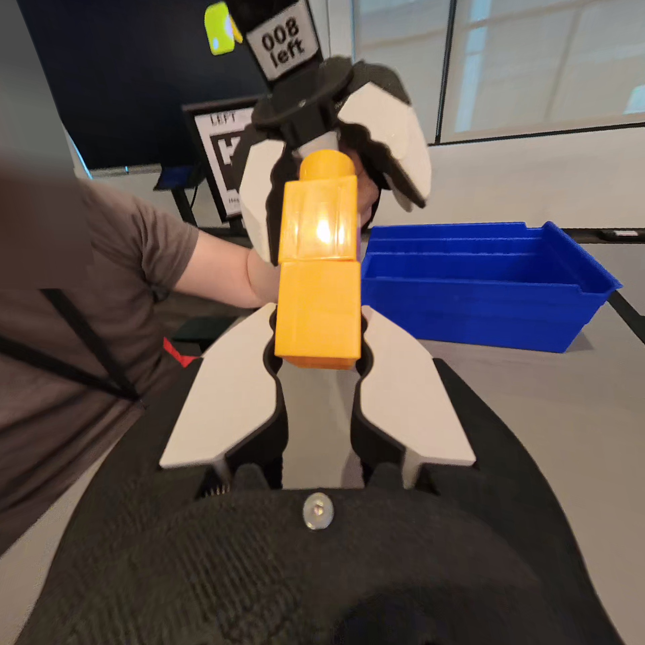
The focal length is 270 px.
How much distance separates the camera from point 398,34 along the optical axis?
206.5 cm

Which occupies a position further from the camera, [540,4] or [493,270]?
[540,4]

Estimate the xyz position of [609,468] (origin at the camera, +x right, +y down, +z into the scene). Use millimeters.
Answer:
(246, 125, 232)

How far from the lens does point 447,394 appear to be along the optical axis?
8.0cm

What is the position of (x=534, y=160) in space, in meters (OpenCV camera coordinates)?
(1.708, -1.307, 2.183)

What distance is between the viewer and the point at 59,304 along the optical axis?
0.305 meters

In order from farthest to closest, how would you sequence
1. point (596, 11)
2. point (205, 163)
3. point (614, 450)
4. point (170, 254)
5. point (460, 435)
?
point (596, 11) > point (205, 163) > point (170, 254) > point (614, 450) > point (460, 435)

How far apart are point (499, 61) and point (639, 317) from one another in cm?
264.0

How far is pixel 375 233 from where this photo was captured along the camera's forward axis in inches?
20.30

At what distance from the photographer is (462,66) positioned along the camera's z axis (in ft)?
6.748

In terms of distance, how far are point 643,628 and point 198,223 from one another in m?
3.743

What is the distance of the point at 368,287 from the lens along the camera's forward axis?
1.176ft

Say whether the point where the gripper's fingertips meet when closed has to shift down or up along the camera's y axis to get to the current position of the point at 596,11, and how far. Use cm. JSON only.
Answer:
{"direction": "up", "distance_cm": 198.4}

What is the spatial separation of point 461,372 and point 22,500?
51.4 centimetres

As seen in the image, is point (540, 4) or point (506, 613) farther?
point (540, 4)

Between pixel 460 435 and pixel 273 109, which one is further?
pixel 273 109

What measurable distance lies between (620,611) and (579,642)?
241 millimetres

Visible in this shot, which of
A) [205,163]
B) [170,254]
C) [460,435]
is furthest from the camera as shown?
[205,163]

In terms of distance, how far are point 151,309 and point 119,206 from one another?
0.486 ft

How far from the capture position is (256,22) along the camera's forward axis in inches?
6.20

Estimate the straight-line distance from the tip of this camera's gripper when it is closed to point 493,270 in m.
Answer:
0.466

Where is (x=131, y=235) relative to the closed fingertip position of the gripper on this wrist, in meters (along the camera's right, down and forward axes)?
(-0.259, -0.112, 0.225)

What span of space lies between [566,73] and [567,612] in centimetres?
310.5

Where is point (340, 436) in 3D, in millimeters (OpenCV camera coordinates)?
(19, 120, 284)

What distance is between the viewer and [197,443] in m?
0.066

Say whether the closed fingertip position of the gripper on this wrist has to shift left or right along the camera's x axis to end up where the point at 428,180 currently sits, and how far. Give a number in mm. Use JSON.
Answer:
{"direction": "right", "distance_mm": 49}

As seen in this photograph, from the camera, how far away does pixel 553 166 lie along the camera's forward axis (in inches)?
85.22
